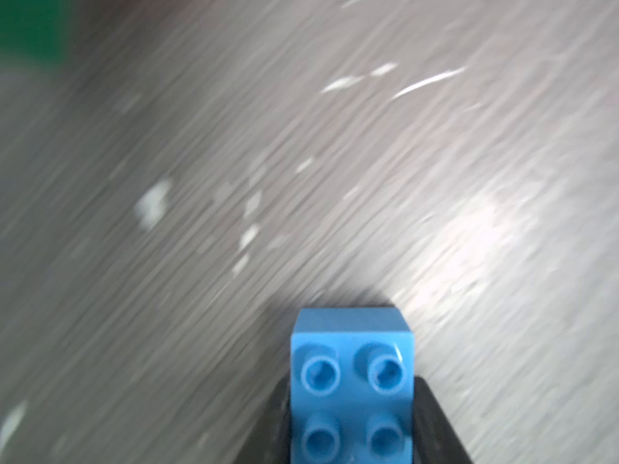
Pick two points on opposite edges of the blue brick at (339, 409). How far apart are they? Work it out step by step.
True size ≈ 3.0 cm
Endpoints: (291, 409), (411, 409)
Size in pixels = 411 - 291 = 120 px
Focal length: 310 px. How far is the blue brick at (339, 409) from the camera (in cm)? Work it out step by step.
Distance = focal length × true size / size in pixels = 310 × 3.0 / 120 = 7.8 cm
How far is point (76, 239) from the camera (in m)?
0.087
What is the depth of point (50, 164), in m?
0.085
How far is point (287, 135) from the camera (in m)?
0.092
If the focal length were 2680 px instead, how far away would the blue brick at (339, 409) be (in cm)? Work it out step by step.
Distance = focal length × true size / size in pixels = 2680 × 3.0 / 120 = 67.0 cm
